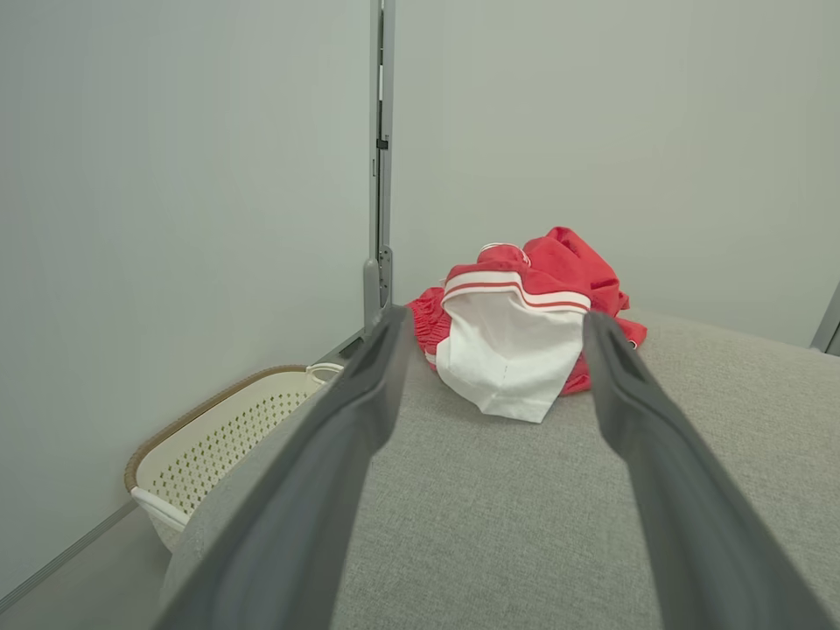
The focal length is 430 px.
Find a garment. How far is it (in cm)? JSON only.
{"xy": [497, 320], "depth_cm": 33.2}
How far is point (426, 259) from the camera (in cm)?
106.7
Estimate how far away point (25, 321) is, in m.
0.390
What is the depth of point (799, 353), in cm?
50.5
